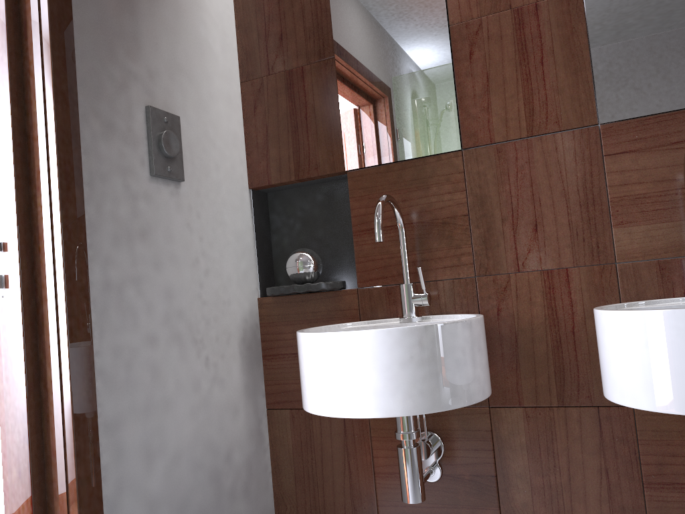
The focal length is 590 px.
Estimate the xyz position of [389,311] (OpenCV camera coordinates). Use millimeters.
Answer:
(123, 142, 1547)

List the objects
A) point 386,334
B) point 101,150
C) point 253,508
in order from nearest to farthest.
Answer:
point 386,334 → point 101,150 → point 253,508

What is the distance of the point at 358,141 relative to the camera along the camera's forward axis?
1589mm

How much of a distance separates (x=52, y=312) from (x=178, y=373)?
34cm

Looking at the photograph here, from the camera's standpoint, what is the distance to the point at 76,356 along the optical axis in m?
1.11

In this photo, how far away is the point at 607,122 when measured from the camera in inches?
52.9

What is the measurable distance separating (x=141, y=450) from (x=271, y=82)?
1.04 meters

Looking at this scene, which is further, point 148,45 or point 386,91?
point 386,91

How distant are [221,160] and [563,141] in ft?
2.88

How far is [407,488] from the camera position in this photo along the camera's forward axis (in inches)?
52.2

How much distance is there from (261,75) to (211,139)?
0.28 m

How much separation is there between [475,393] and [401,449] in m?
0.27

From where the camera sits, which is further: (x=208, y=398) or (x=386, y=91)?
(x=386, y=91)

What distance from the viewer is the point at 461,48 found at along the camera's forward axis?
149cm

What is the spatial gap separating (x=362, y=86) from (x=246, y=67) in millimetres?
386

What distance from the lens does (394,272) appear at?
1544 mm

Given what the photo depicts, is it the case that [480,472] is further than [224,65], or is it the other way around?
[224,65]

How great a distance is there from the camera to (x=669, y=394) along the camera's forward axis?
0.95 meters

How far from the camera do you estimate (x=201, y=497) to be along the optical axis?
54.9 inches

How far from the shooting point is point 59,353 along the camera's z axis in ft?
3.63

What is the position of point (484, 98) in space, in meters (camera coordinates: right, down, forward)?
(0.35, -0.39, 1.46)

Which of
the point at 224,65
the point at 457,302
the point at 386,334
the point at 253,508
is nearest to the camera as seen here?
the point at 386,334

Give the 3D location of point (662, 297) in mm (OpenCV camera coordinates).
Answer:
(698, 88, 1293)
